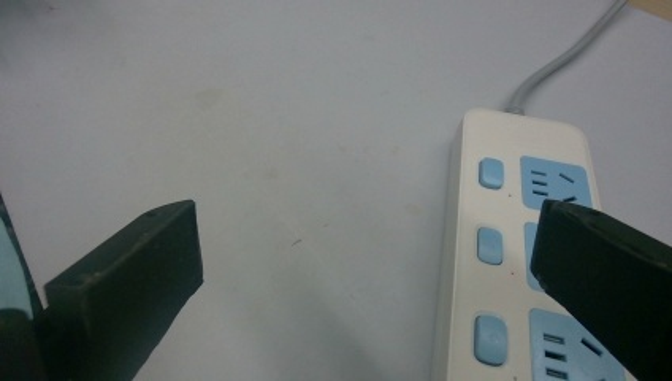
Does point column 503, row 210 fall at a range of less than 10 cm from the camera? no
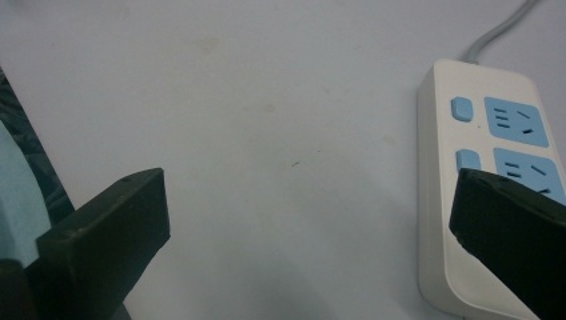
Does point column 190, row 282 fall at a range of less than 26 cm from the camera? yes
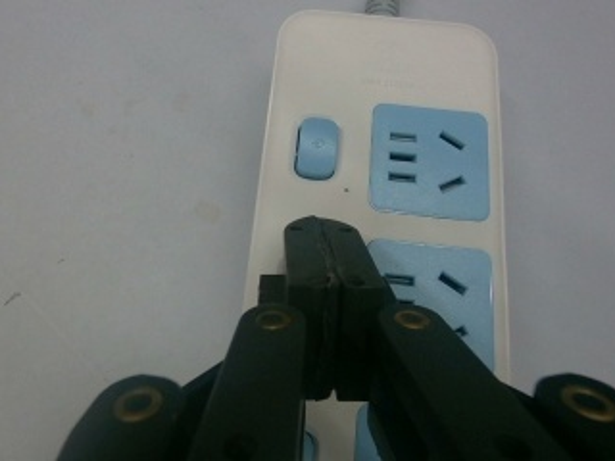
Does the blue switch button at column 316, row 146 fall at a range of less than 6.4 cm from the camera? no
